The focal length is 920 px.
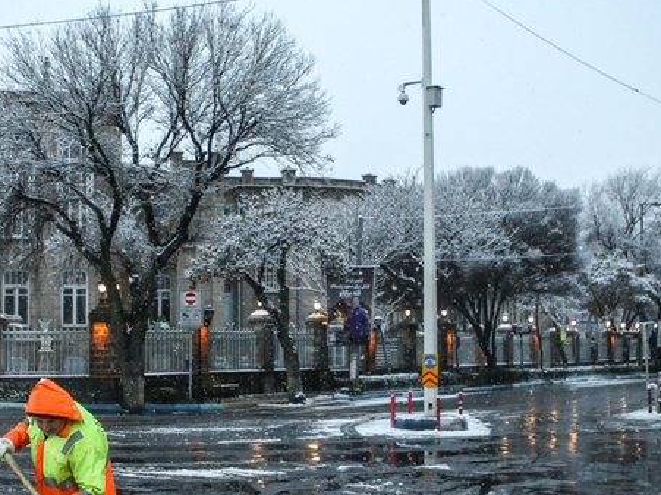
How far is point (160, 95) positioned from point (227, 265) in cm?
772

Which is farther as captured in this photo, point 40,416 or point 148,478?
point 148,478

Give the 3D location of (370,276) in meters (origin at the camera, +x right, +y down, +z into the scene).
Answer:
(1.30, 0.99, 31.65)

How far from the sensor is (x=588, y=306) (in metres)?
62.7

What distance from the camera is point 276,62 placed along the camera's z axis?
27857mm

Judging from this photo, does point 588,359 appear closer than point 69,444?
No

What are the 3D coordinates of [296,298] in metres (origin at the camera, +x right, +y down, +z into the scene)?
(-1.95, 2.88, 52.18)

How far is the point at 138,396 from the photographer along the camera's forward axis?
27.5 meters

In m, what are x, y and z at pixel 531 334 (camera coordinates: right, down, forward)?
(12.43, 5.51, 59.13)

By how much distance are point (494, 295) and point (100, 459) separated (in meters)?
43.9

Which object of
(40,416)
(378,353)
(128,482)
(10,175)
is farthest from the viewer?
(378,353)

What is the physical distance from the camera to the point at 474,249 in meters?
44.3

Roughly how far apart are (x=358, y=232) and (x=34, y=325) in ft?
56.2

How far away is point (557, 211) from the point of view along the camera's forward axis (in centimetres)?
4962

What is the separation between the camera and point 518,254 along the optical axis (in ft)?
156

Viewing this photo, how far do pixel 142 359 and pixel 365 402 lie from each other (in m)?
8.49

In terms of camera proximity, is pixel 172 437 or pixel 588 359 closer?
pixel 172 437

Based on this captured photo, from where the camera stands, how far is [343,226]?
1770 inches

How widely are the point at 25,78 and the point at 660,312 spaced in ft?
164

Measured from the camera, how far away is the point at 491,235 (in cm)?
4513

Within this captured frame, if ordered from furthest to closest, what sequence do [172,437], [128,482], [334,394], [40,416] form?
[334,394] → [172,437] → [128,482] → [40,416]

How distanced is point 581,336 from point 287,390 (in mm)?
41113

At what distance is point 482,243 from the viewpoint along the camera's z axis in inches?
1757
